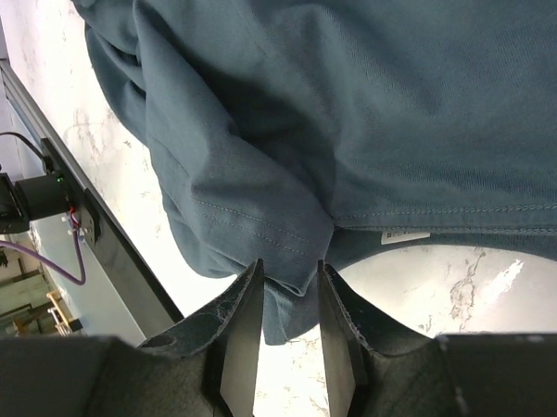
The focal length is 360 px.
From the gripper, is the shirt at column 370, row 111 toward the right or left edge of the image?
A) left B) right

B

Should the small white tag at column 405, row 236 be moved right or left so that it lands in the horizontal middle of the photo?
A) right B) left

B

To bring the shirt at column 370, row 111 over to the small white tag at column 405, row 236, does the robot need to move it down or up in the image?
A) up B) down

B

